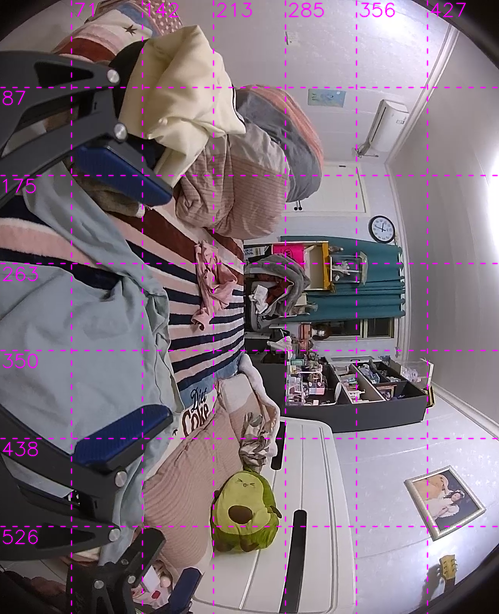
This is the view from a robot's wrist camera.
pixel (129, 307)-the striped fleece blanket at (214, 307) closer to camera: pixel (129, 307)
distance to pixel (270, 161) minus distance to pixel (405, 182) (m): -1.798
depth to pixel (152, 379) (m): 0.491
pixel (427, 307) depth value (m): 2.340
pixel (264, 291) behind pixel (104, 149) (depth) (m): 2.155
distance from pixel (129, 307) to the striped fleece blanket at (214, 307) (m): 0.506
